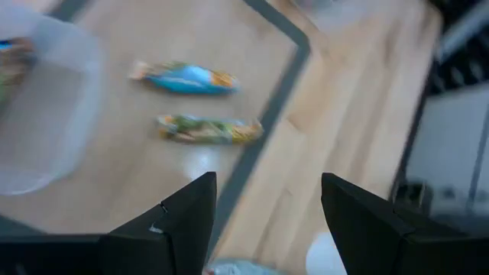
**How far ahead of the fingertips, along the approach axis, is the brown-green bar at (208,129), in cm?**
18.5cm

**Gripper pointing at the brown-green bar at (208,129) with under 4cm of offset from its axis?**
No

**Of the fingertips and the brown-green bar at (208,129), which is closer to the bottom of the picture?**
The fingertips

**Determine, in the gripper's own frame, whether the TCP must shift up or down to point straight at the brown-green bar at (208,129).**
Down

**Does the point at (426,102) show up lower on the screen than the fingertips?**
No

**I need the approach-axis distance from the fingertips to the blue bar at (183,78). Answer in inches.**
7.9in

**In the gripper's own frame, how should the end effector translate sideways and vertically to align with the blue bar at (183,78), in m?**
Left 0.085m; up 0.024m

